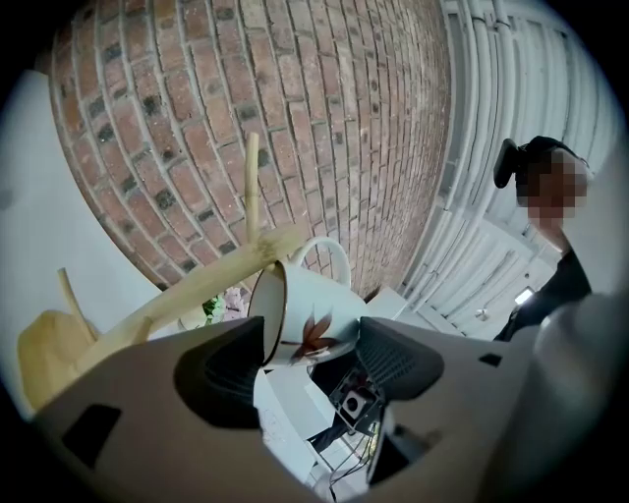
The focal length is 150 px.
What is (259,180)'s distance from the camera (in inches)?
12.98

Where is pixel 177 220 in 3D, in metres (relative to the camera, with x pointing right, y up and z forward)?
(-0.309, 0.070, 0.265)

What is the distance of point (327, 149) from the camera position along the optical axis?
375 millimetres

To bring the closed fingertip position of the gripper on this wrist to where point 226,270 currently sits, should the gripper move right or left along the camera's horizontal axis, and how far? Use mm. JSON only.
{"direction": "left", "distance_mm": 61}

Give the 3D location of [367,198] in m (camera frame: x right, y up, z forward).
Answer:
(0.229, 0.223, 0.587)

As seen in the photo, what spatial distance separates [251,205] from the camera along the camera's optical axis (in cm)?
9.0

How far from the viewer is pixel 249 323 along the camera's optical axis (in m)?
0.07

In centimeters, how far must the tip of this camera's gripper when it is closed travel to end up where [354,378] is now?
13.0

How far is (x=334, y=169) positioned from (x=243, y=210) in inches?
11.75

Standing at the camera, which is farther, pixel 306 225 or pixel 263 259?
pixel 306 225

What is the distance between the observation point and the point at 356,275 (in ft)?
3.11

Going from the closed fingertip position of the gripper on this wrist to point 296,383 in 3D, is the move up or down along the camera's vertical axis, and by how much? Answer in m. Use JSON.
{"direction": "down", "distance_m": 0.991}

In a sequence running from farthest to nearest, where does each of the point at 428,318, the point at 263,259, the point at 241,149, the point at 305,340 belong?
the point at 428,318
the point at 241,149
the point at 263,259
the point at 305,340

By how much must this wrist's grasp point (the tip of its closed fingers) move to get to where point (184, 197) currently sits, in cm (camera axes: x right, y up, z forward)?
(-28.7, 17.0, 14.2)

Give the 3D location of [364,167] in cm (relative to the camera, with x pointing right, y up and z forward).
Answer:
(18.7, 30.7, 48.2)

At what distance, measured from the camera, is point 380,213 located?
71.2 centimetres

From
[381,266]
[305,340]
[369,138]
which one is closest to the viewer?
[305,340]

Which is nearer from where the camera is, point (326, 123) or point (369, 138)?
point (326, 123)

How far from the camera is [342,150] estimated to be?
1.312 ft

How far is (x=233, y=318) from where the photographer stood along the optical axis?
1.139 feet

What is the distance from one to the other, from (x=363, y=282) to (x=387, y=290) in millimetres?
484

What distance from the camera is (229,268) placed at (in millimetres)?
83

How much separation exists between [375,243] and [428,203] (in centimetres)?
81.8

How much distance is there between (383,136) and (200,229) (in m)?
0.68

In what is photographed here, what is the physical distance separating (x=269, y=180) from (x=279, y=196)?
0.177 ft

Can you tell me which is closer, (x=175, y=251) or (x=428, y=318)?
(x=175, y=251)

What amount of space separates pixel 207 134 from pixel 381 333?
39.8cm
